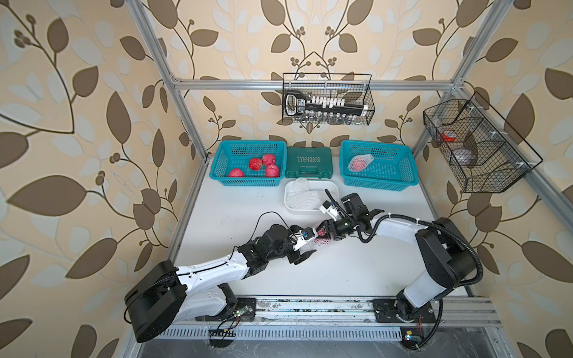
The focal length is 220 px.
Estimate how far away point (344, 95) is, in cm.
96.8
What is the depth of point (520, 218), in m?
0.675
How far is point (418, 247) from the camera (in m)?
0.496
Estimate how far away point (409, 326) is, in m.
0.729
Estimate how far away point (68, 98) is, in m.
0.534
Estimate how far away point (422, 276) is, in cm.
55.4
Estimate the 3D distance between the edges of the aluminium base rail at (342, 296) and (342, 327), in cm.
9.3
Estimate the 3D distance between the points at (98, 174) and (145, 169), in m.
0.179
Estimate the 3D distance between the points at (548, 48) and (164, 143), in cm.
129.9
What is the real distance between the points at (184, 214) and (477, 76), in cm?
139.5
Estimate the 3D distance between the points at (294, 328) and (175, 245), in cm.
60.0
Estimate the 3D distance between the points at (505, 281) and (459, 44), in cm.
85.2
